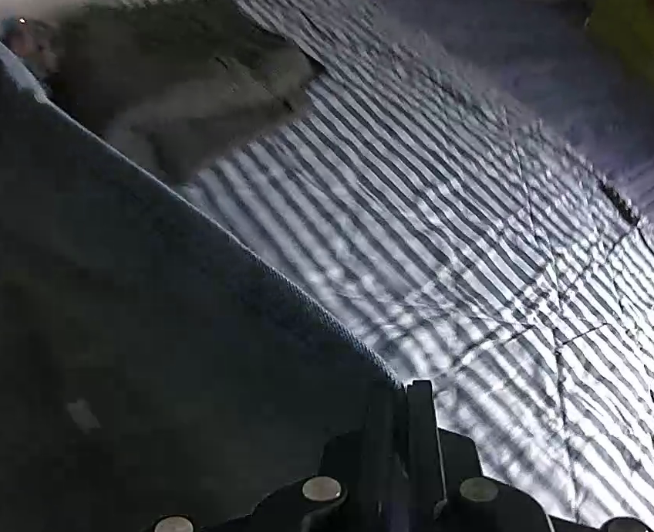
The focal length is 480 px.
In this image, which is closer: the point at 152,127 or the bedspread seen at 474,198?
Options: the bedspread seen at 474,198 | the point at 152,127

the point at 152,127

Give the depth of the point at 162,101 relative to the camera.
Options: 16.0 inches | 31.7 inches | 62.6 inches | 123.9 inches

16.0 inches

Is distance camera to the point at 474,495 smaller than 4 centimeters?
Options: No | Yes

No

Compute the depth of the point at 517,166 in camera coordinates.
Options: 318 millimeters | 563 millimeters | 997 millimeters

563 millimeters

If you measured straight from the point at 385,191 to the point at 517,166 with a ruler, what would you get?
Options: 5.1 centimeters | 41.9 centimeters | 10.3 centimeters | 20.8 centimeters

20.8 centimeters

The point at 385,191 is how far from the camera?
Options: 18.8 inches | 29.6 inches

18.8 inches

